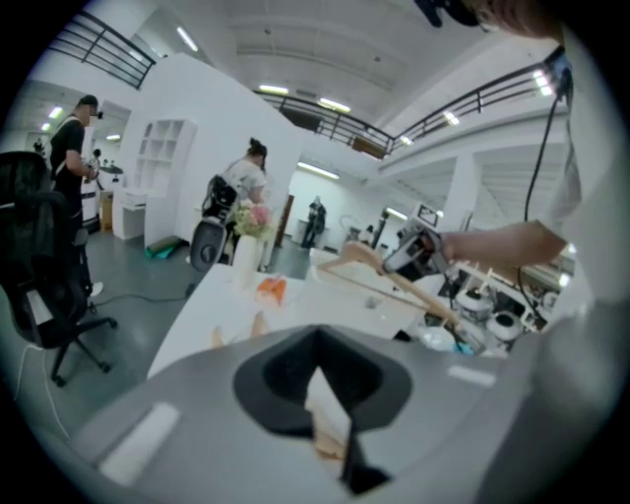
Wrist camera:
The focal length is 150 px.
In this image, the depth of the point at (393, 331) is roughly 40.4 centimetres.
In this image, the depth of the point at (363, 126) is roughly 299.8 centimetres.
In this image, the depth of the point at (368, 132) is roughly 305.0 centimetres.
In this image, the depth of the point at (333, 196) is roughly 419.4 centimetres.
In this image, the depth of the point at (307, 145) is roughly 304.9 centimetres.
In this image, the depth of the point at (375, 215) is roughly 440.2 centimetres.
